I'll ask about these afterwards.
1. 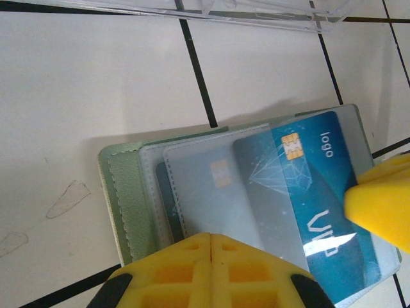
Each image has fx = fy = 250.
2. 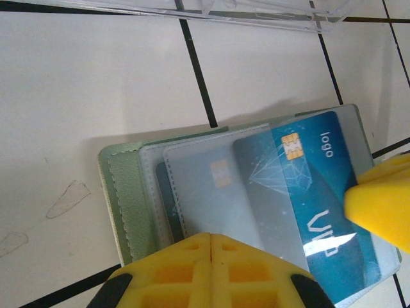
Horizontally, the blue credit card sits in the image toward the right.
